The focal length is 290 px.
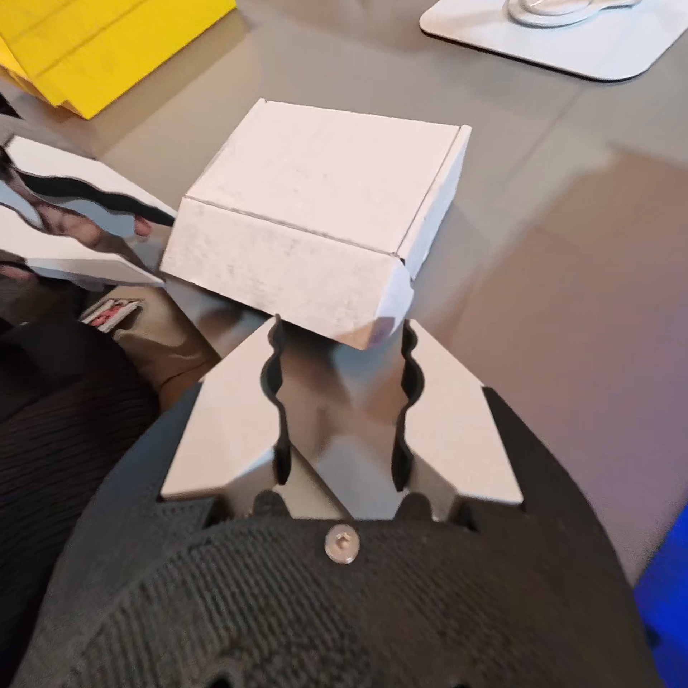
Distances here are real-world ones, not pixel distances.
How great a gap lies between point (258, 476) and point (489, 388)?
0.07 metres

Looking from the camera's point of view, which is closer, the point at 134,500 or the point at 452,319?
the point at 134,500

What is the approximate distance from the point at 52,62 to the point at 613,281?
551 millimetres

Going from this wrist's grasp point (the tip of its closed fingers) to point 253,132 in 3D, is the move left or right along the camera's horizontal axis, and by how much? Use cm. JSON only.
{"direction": "left", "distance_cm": 6.3}

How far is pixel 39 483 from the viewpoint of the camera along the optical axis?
15.8cm

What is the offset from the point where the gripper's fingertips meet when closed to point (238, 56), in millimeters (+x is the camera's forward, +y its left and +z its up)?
(206, 132, 343)

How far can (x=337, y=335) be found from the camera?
0.15 m

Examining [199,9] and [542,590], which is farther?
[199,9]

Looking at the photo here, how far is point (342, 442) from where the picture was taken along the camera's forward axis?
170 millimetres

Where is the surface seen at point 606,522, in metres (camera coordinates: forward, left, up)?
(0.137, -0.125, -0.085)

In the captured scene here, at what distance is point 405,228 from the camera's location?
0.15 m

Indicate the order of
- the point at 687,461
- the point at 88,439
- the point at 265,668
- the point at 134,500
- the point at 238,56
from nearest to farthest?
1. the point at 265,668
2. the point at 134,500
3. the point at 687,461
4. the point at 88,439
5. the point at 238,56

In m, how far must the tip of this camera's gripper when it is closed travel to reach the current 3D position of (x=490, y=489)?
0.11

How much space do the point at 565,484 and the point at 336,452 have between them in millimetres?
122

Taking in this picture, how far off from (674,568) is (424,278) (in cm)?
18.0

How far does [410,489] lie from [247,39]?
0.54 metres

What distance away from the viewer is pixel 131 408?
7.65 inches

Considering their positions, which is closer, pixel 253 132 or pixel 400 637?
pixel 400 637

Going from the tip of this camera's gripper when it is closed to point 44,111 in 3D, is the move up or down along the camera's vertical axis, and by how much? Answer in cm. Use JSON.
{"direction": "up", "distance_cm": 29.3}

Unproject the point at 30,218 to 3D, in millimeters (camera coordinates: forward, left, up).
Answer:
(196, 213, 85)

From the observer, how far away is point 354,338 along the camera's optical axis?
15.2 centimetres

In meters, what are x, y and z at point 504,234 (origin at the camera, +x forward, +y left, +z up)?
(0.205, -0.114, 0.078)

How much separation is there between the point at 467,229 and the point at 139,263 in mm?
273

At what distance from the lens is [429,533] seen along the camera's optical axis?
0.05 meters

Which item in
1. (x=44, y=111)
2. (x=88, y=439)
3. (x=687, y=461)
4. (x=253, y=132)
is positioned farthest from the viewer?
(x=44, y=111)

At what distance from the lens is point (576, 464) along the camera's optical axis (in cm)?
14.8

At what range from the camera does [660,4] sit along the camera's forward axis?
0.26 meters
